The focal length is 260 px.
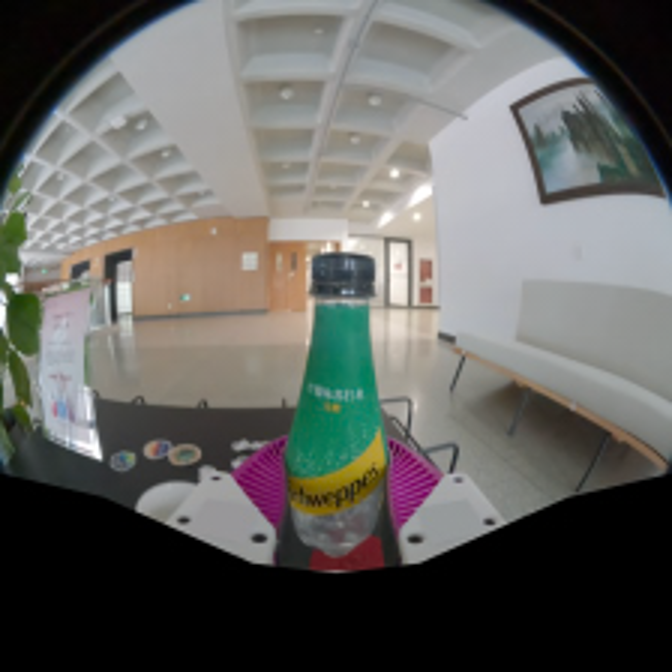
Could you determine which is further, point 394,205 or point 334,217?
point 334,217

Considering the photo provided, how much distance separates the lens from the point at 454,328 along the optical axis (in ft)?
9.90

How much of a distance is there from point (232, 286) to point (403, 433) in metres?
7.12

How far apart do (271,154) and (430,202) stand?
3576 mm

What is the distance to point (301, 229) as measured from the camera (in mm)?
6979

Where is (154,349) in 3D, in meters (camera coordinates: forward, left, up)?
(2.848, 2.400, -0.188)

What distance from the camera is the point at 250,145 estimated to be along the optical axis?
2890mm

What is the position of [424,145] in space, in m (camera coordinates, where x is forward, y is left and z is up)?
(3.288, -1.453, 3.131)

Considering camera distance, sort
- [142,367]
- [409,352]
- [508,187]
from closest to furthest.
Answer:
[508,187]
[142,367]
[409,352]

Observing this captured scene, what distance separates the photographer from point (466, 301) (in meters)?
2.70

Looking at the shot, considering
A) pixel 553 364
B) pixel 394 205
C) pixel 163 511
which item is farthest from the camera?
pixel 394 205

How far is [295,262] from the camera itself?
7148mm

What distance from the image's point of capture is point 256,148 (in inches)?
125.25

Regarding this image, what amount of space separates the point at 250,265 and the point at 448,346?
5695 mm

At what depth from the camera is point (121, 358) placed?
2292 mm

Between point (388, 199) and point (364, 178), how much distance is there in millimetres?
1595

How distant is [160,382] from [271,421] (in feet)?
5.94

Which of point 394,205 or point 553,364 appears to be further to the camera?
point 394,205

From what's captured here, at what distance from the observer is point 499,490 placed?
64.4cm

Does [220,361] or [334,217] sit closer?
[220,361]

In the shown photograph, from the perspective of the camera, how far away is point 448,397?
1.56m

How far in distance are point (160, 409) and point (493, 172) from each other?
2954mm

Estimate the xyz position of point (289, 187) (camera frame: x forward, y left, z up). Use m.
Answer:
(5.370, 1.095, 3.449)
